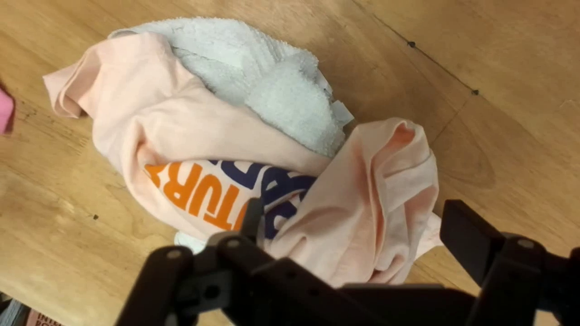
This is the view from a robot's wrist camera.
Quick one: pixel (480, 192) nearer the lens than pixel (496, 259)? No.
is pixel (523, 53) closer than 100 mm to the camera No.
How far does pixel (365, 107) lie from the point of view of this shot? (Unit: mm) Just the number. 290
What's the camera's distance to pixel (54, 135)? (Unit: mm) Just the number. 315
